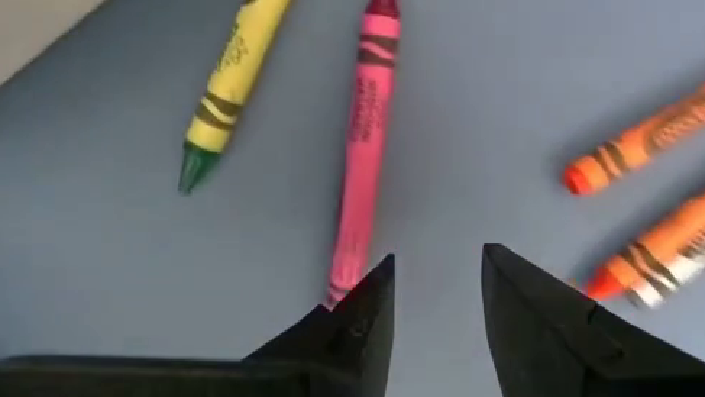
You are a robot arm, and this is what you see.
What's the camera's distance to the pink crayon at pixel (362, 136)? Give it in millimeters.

roughly 110 millimeters

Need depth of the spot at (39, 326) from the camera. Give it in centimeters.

roughly 12.5 centimeters

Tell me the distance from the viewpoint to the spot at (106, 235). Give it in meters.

roughly 0.119 meters

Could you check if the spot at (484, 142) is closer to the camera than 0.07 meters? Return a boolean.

false

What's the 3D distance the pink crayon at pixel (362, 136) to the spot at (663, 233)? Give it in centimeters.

roughly 8.9 centimeters

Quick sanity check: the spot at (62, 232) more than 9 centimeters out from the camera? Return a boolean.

true

